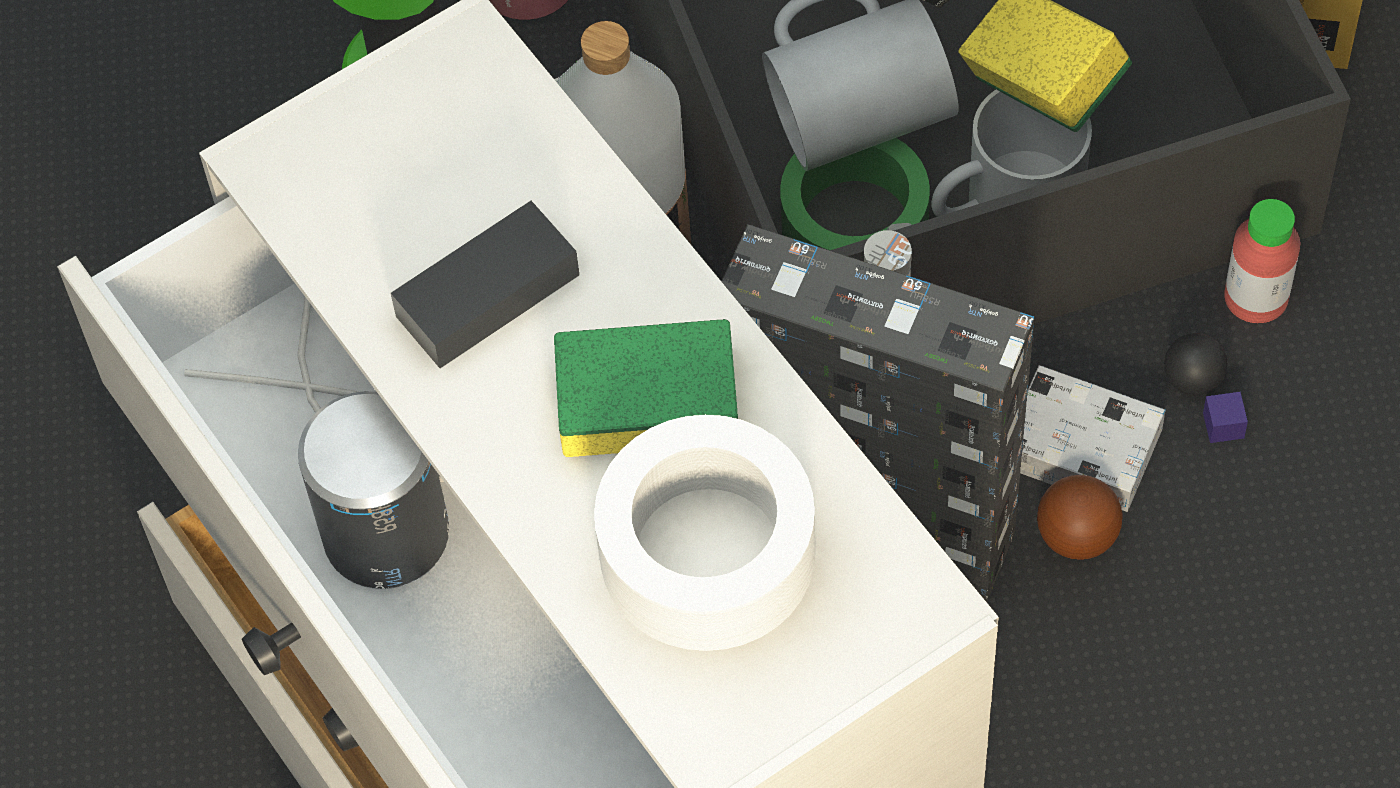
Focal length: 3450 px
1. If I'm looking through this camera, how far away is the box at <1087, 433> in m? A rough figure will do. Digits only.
2.3
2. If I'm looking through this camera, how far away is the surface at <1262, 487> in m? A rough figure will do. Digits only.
2.3
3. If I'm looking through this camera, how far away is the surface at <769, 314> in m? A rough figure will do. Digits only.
2.1
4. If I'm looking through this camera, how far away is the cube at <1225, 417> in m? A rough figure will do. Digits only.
2.3
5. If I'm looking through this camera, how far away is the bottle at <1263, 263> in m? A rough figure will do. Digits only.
2.3
